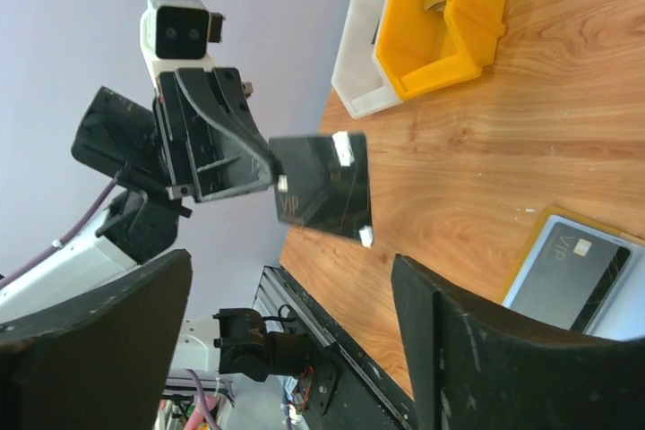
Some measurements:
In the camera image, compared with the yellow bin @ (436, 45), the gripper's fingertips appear lower.
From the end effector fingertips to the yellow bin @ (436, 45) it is 17.3 inches.
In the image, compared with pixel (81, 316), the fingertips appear higher.
